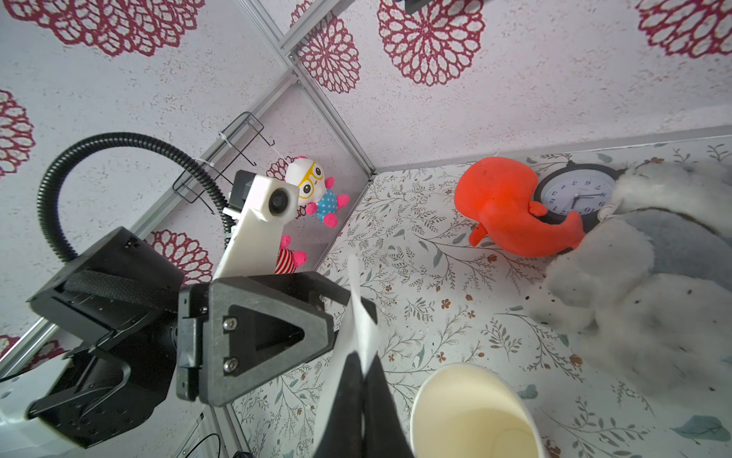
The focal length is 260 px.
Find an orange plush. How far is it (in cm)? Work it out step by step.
Pixel: (494, 191)
Opposite edges: (511, 253), (529, 167)
Span in pixels = sqrt((529 - 511)**2 + (253 - 167)**2) = 88 px
Real span ~ 13.8 cm
Depth = focal length * real span / span in pixels = 260 * 13.8 / 88 = 40.8 cm
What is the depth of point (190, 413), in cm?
63.3
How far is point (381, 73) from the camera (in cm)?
61.1
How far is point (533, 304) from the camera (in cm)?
29.0
